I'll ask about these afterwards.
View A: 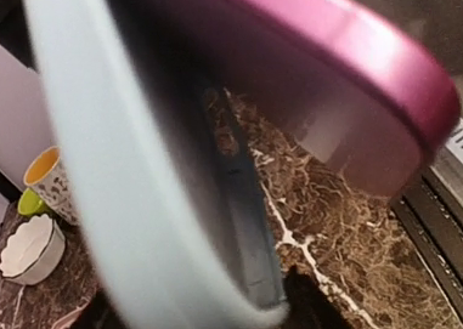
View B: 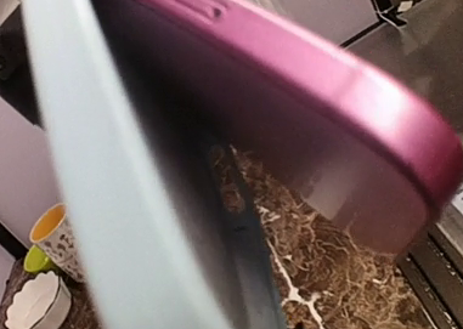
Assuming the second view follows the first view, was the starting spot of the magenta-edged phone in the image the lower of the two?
No
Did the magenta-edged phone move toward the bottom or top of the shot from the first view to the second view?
Bottom
